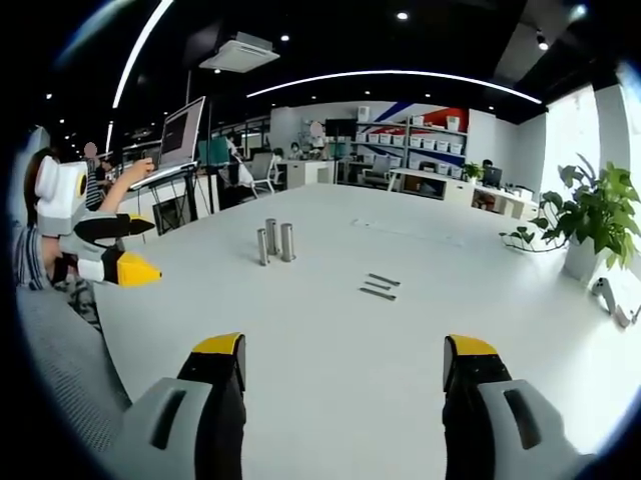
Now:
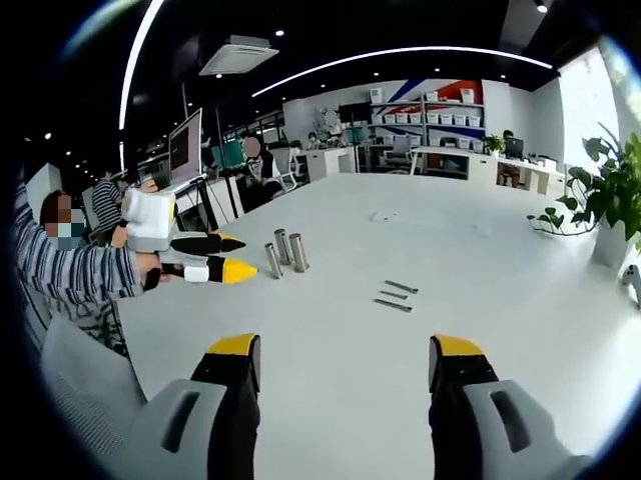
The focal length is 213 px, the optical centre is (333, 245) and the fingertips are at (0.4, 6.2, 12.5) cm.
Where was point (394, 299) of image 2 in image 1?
[378, 289]
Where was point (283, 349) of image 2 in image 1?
[271, 330]
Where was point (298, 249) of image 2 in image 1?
[288, 239]
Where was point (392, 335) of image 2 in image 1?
[378, 319]
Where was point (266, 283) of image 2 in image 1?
[253, 269]
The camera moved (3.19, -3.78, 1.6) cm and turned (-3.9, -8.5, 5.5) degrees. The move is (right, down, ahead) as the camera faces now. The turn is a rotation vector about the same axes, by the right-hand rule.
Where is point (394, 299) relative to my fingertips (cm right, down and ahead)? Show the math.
Match in image 1: (378, 289)
Lens distortion: too large to triangulate
Estimated depth ≈ 27.7 cm
Right of the camera ≈ 8.4 cm
Down from the camera ≈ 7.4 cm
From the fingertips = (right, down, depth) - fingertips = (8.4, 7.4, 27.7) - (0.4, 6.2, 12.5) = (8.0, 1.2, 15.2) cm
Would the fingertips close on that exact spot? no
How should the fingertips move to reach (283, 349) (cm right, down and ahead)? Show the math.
Match in image 1: (271, 330)
Lens distortion: too large to triangulate
Estimated depth ≈ 22.4 cm
Right of the camera ≈ -5.8 cm
Down from the camera ≈ 12.2 cm
From the fingertips = (right, down, depth) - fingertips = (-5.8, 12.2, 22.4) - (0.4, 6.2, 12.5) = (-6.2, 6.0, 9.9) cm
Would the fingertips close on that exact spot? no
